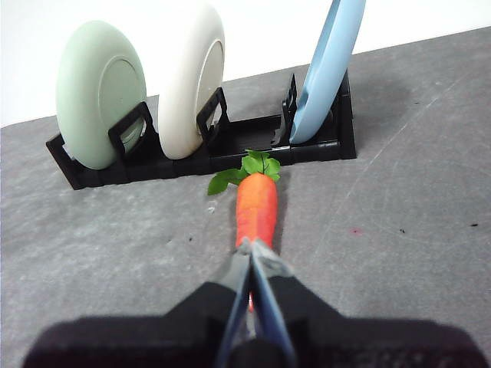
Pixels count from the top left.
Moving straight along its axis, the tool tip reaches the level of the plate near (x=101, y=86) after 31.9 centimetres.
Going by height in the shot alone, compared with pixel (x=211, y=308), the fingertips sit higher.
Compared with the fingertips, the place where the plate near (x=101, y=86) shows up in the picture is higher.
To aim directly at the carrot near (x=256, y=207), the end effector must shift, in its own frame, down.
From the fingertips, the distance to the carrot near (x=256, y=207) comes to 17.8 centimetres.
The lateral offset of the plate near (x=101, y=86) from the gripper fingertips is 18.0 centimetres to the left.
